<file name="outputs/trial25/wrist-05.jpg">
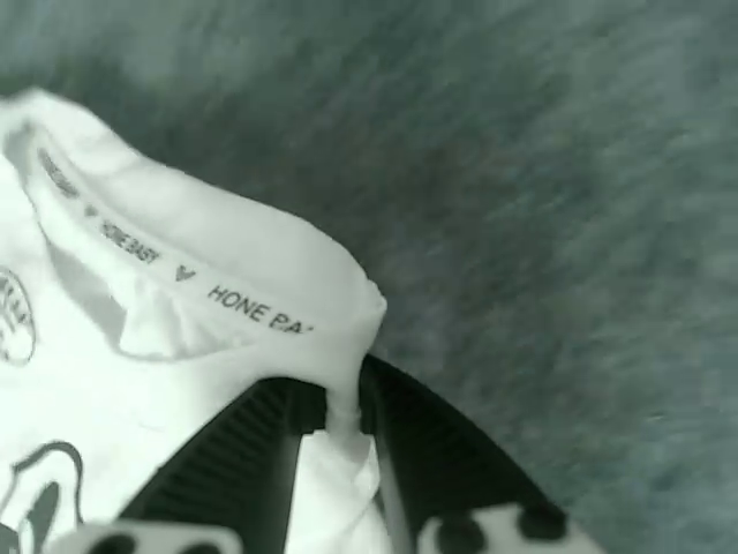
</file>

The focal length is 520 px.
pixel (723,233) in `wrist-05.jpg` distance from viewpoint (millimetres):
178
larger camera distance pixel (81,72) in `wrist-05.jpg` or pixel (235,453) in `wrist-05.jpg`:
pixel (81,72) in `wrist-05.jpg`
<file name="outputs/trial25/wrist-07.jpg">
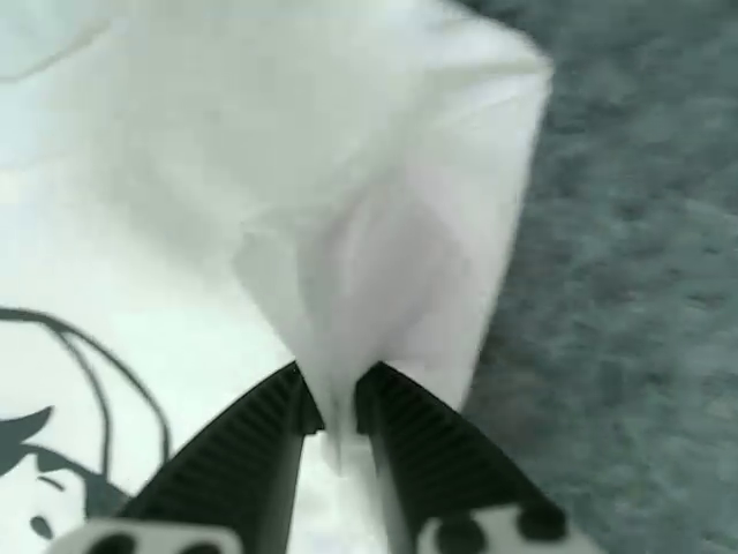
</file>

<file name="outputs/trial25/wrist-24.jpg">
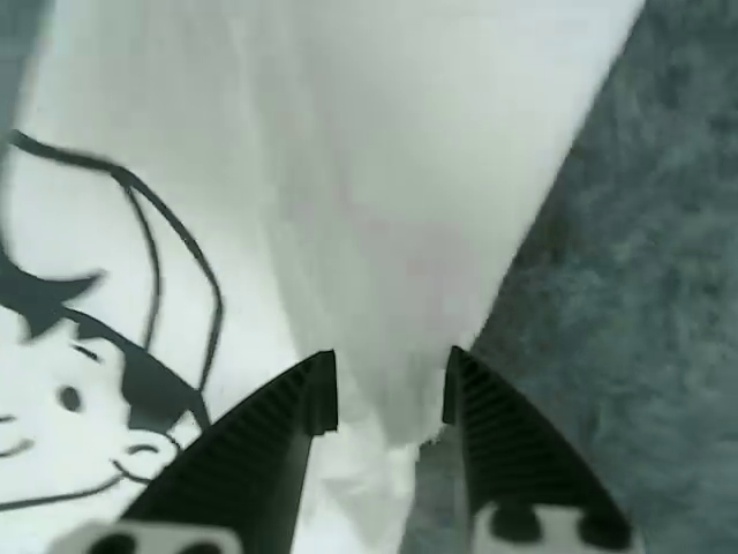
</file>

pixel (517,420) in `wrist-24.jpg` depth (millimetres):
103
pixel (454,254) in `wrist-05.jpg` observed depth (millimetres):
186
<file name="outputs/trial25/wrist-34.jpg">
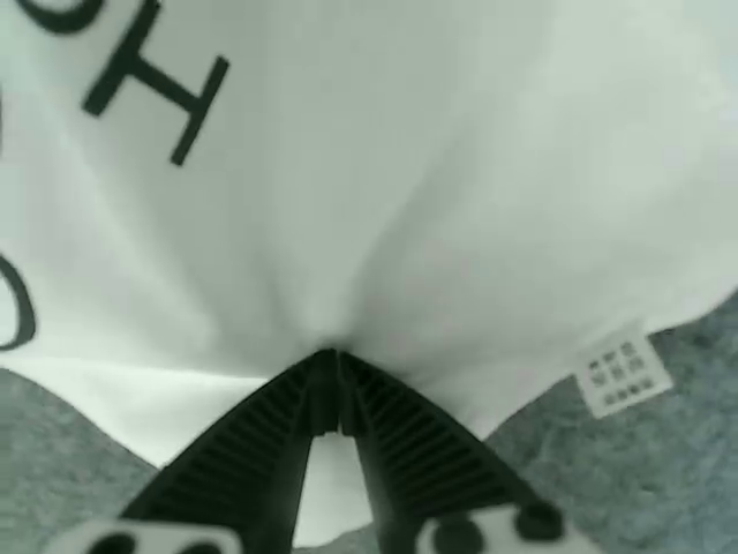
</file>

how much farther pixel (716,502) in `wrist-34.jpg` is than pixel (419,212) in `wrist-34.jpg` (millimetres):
32
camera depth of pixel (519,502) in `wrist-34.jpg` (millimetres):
99
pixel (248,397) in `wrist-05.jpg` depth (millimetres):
113
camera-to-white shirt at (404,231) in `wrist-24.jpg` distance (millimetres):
157
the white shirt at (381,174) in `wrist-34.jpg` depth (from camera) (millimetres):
132
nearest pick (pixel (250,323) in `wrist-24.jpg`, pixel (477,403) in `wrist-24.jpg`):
pixel (477,403) in `wrist-24.jpg`
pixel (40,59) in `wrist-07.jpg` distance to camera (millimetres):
141
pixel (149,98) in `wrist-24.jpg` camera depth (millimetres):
151
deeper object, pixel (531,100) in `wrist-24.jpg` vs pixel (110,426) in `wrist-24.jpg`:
pixel (110,426) in `wrist-24.jpg`
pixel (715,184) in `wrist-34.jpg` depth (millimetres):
131
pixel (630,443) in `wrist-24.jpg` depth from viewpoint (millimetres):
174
